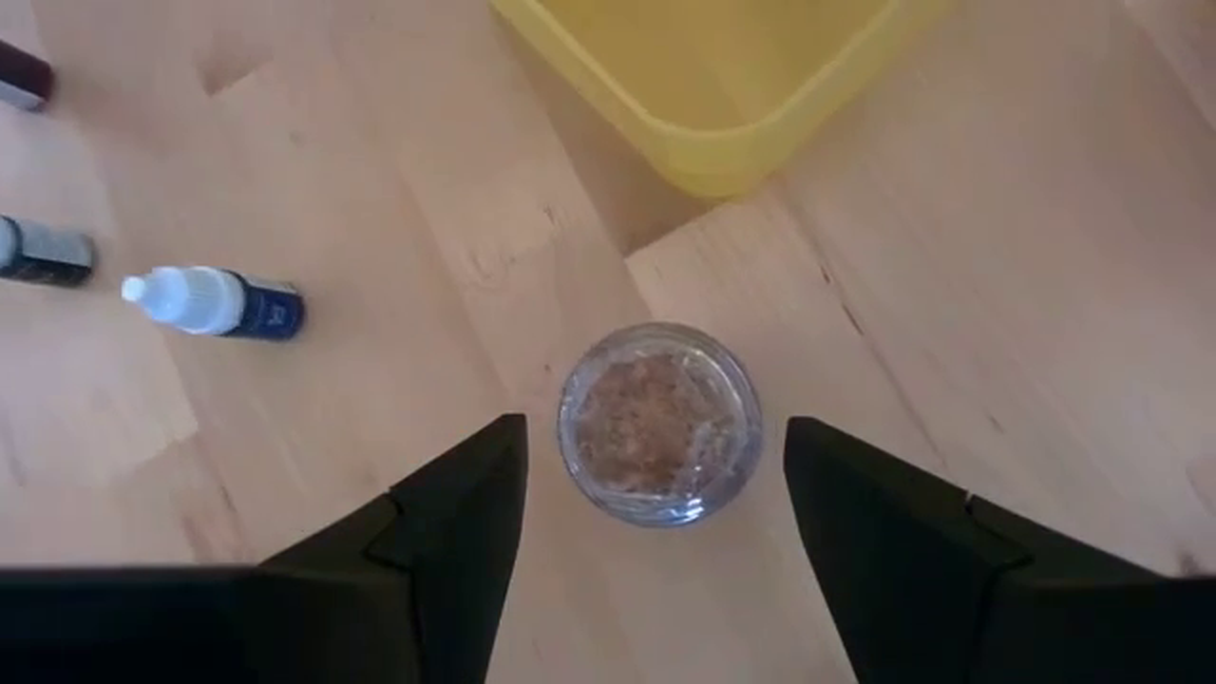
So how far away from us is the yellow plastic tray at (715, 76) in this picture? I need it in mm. 171 millimetres
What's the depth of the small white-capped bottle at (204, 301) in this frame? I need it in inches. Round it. 6 inches
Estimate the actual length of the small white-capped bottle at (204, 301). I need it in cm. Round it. 5 centimetres
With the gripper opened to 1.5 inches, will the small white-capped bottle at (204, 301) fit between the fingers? yes
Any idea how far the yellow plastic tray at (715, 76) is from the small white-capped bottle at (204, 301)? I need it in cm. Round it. 15 centimetres
